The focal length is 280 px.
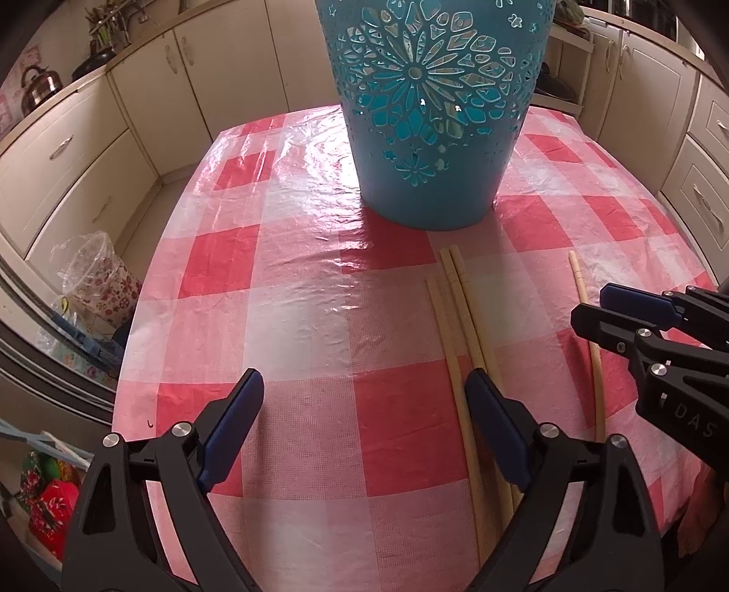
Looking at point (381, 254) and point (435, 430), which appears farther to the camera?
point (381, 254)

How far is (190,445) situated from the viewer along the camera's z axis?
0.062 m

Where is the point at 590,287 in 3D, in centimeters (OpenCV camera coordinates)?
(14.7, -0.6, 13.7)

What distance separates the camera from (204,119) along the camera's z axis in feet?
2.818

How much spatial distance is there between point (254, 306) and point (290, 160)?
0.152 metres

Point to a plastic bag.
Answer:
[95,273]

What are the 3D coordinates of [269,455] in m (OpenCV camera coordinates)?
(-0.041, 0.070, 0.104)

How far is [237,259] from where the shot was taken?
16.7 centimetres

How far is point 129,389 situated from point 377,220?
0.628ft

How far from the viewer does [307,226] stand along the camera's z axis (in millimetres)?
179

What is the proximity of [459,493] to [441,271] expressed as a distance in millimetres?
114

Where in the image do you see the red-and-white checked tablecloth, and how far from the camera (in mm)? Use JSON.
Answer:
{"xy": [296, 319], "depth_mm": 142}

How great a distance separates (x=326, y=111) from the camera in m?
0.288

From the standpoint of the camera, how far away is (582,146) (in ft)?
0.780

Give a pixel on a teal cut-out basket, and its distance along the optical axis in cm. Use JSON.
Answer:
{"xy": [432, 114], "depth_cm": 10.2}

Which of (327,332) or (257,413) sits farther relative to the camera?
(327,332)

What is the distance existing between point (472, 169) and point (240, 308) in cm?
14.7

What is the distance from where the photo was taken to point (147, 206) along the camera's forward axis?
3.243ft

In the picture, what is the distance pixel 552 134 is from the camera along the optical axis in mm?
249
